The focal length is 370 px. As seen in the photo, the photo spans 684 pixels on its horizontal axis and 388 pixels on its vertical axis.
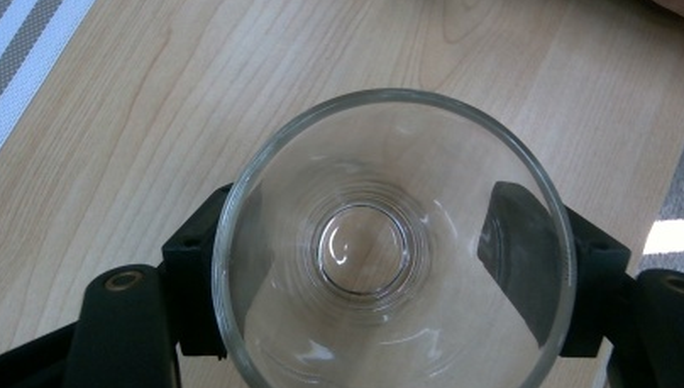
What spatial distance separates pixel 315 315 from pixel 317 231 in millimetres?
38

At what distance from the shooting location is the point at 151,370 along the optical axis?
0.05 meters

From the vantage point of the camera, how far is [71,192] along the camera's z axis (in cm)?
17.4

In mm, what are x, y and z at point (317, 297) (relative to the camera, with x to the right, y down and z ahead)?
(-11, 47, 166)

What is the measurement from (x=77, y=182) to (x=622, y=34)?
0.922 ft

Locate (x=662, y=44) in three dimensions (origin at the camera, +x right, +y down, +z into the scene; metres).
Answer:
(0.163, -0.076, 0.186)

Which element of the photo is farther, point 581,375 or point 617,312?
point 581,375

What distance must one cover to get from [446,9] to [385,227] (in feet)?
0.38

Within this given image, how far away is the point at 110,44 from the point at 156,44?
0.91 inches

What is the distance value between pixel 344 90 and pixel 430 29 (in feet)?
0.18

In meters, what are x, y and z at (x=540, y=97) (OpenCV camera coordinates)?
(0.099, -0.048, 0.182)

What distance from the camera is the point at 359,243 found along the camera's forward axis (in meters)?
0.17

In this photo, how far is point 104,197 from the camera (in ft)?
0.57

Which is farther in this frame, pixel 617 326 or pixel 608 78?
pixel 608 78

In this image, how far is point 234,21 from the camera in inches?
7.33

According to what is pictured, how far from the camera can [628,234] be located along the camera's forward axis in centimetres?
17.4

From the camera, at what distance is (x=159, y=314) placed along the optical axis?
0.199 ft

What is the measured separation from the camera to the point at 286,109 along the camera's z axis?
181 mm

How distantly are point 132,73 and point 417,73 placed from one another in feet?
0.47

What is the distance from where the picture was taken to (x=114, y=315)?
0.198 feet

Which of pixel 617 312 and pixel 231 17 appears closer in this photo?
pixel 617 312
